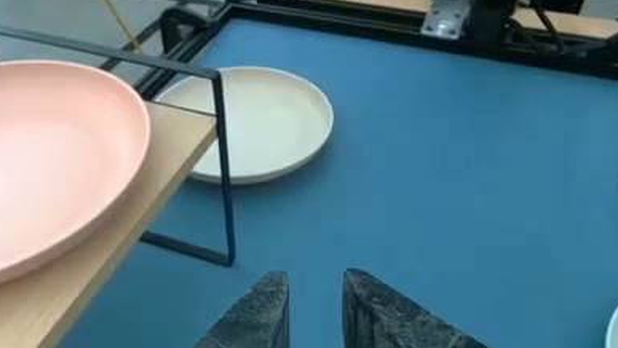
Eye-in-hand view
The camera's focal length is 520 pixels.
Depth comparison between pixel (500, 96) and pixel (336, 177): which is farther? Format: JSON
=> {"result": "pixel (500, 96)"}
Pixel (106, 320) — depth (mm)? Format: JSON
=> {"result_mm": 391}
I'm trying to figure out if pixel (607, 217) or pixel (574, 66) is closer to the camera. Which? Format: JSON
=> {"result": "pixel (607, 217)"}
How far is pixel (508, 170) from me, looking through this camera (mm)? Format: JSON
=> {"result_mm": 544}
How far does pixel (508, 170) sit from pixel (500, 96) (mm)? Format: JSON
=> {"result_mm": 138}
Could you estimate how far pixel (526, 185) is from the camera (mm)? Format: JSON
=> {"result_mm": 525}
